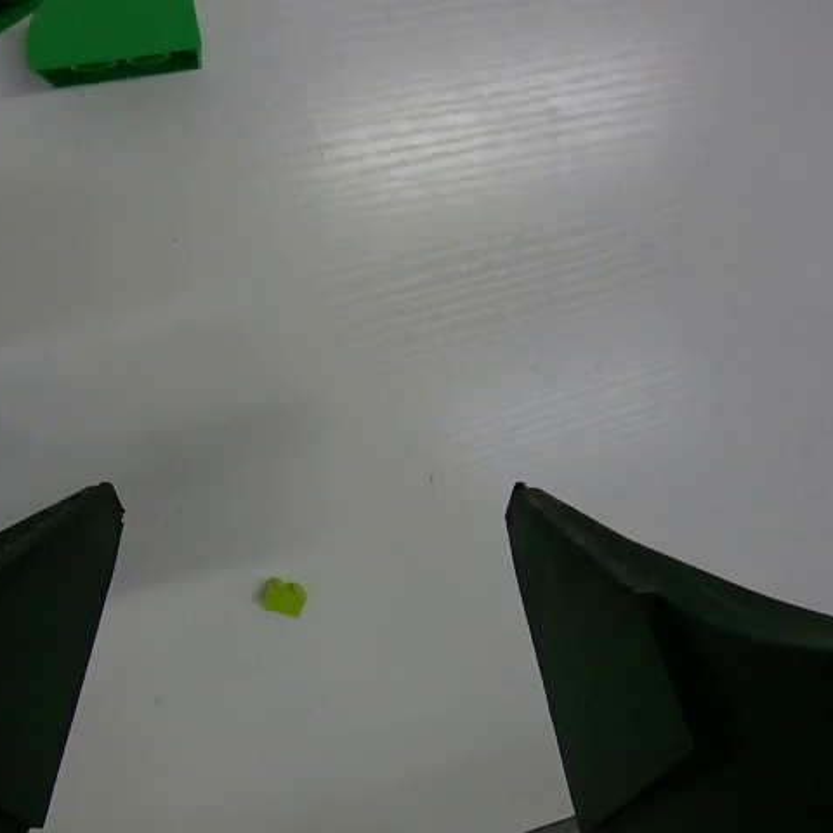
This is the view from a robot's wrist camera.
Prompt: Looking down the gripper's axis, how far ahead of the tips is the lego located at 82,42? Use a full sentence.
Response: The gripper's remaining advance to be level with the lego located at 82,42 is 0.114 meters.

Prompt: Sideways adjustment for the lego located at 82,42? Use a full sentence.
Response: To line the gripper up with the lego located at 82,42, it needs to move 0.063 meters to the left.

